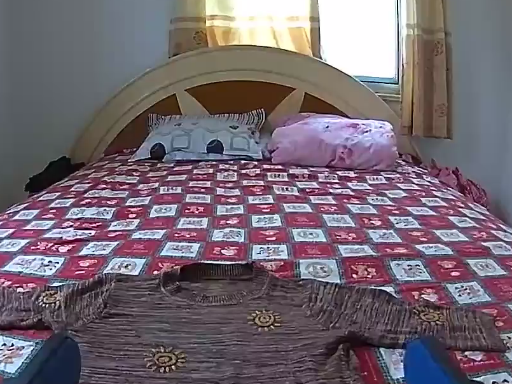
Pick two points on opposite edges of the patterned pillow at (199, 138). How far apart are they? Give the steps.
Physical span ≈ 53.1 cm
Edge pixels: (144, 140), (259, 136)
Span in the image = √((259 − 144)² + (140 − 136)²) = 115 px
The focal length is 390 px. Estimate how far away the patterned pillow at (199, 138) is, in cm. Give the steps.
Depth = focal length × physical span ÷ span in the image = 390 × 53.1 ÷ 115 = 180.1 cm
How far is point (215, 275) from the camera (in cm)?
69.3
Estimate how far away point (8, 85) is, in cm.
195.5
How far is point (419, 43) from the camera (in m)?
1.695
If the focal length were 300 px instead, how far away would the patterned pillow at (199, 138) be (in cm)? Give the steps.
Depth = focal length × physical span ÷ span in the image = 300 × 53.1 ÷ 115 = 138.5 cm
